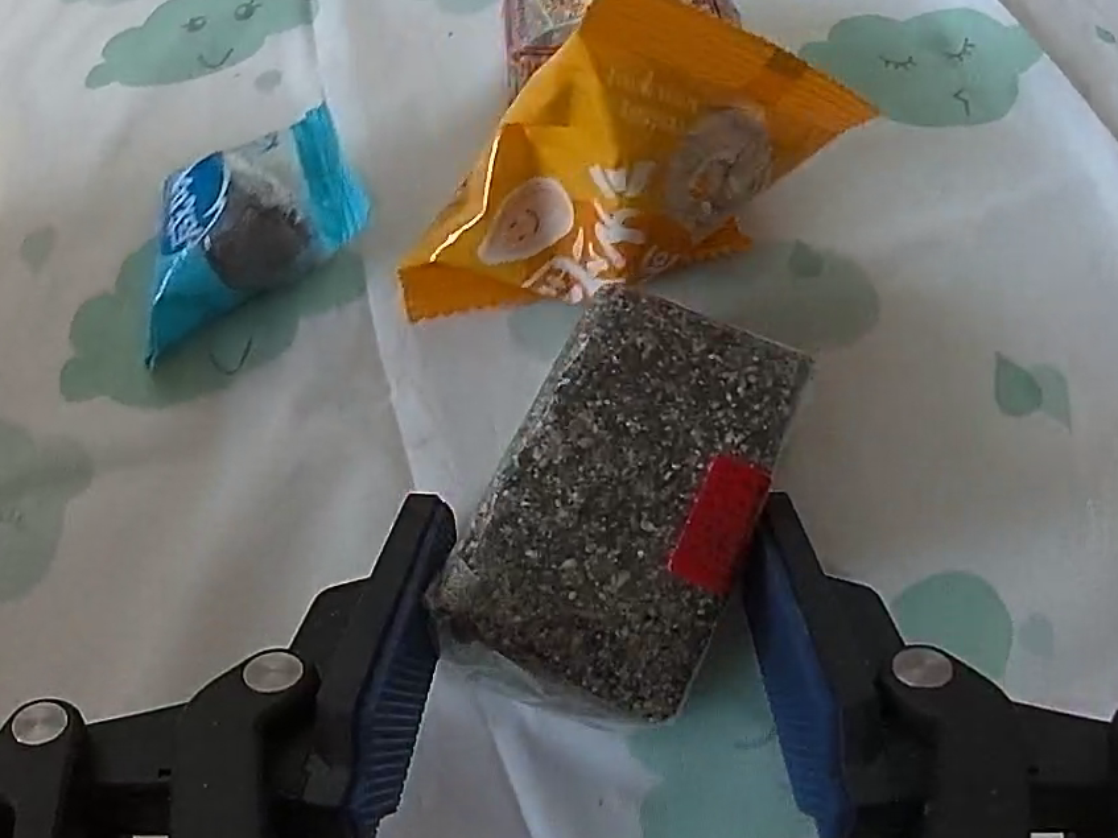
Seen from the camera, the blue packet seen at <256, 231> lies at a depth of 5.4 inches.
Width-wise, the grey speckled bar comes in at 1.4 inches.
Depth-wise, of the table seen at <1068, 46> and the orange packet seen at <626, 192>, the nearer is the orange packet.
